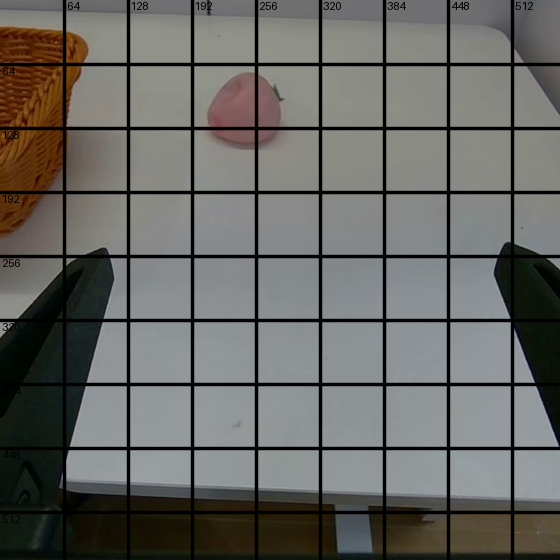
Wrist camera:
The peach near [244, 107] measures 5.9 cm across.
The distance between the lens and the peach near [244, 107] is 39.4 cm.
